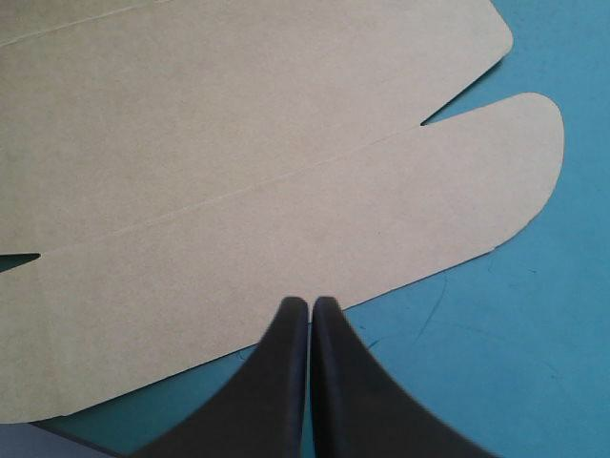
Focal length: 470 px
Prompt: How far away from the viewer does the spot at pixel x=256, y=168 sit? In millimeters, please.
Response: Its depth is about 333 millimeters.

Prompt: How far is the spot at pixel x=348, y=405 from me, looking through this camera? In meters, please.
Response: Looks like 0.073 meters.

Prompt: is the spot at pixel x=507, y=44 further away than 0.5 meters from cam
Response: No

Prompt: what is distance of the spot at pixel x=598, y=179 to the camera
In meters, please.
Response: Close to 0.335 meters.

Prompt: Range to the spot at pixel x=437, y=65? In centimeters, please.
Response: The depth is 36.6 centimeters.

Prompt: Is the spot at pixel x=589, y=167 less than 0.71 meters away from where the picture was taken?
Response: Yes

